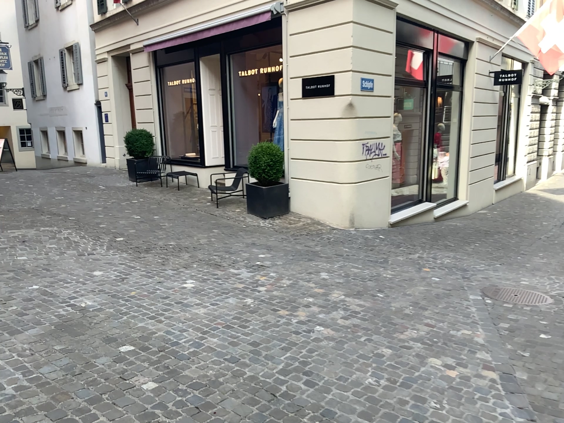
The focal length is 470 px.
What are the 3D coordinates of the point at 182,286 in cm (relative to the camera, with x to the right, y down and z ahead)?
(-95, 75, 476)

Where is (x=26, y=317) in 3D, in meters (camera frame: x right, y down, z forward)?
(-1.97, 0.83, 3.71)

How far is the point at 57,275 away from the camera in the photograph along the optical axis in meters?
4.86

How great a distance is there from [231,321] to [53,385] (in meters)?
1.49

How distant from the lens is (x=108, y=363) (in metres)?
3.03

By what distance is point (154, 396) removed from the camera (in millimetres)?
2670

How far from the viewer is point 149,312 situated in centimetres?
398

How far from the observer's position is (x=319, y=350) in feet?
11.2

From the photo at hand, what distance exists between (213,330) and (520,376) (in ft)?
7.21

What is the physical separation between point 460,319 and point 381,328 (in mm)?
880

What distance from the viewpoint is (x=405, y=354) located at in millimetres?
3449

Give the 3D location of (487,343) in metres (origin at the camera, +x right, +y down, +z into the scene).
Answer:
(1.67, 1.05, 3.75)

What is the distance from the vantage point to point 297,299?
455 cm

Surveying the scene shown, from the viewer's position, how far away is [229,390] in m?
2.79

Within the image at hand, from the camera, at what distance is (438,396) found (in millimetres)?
2867
